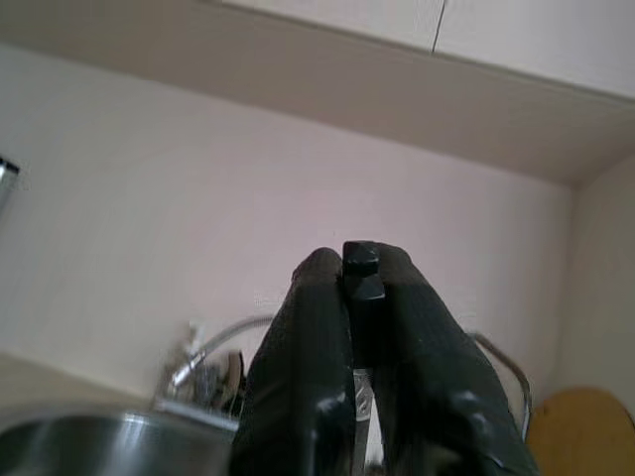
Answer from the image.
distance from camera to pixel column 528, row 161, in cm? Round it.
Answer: 93 centimetres.
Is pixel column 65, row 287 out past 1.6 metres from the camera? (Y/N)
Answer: N.
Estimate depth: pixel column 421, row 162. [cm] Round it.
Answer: 100 centimetres.
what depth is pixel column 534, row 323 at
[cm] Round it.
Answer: 91 centimetres.
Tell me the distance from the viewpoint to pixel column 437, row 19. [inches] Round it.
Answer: 29 inches.
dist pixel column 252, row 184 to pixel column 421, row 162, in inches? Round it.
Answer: 17 inches.
